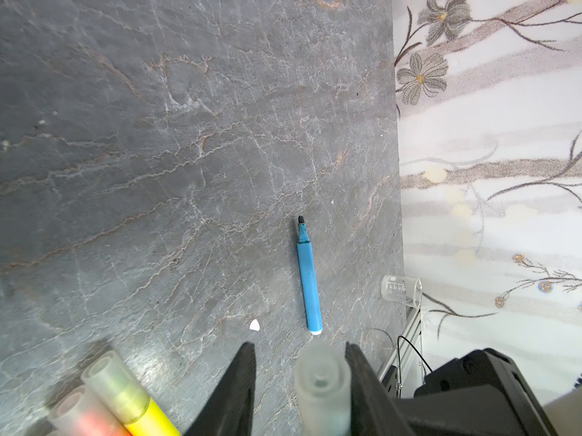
Which lies at a shorter distance from the camera: pixel (104, 185) or pixel (213, 273)?
[1] pixel (213, 273)
[2] pixel (104, 185)
-> 2
Which sits closer to the camera, pixel (169, 135) or pixel (566, 91), in this frame?
[1] pixel (566, 91)
[2] pixel (169, 135)
-> 2
Along the viewing direction, how far away is pixel (109, 77)?
[1] 135 mm
[2] 51 mm
[3] 83 mm
-> 1
please estimate depth for pixel (201, 34)
[1] 173 mm
[2] 101 mm
-> 1
